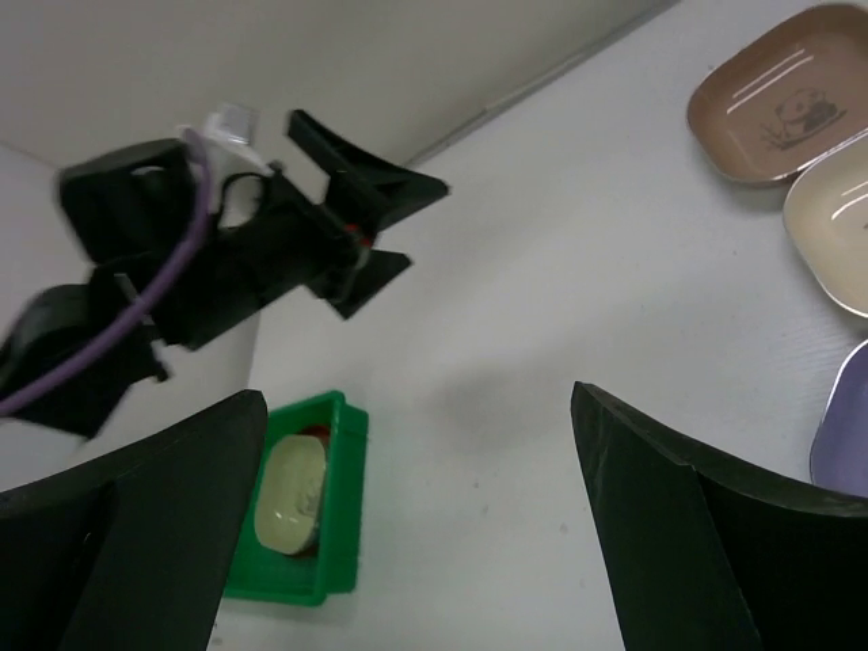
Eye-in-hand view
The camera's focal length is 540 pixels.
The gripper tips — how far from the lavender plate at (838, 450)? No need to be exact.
About 33 cm
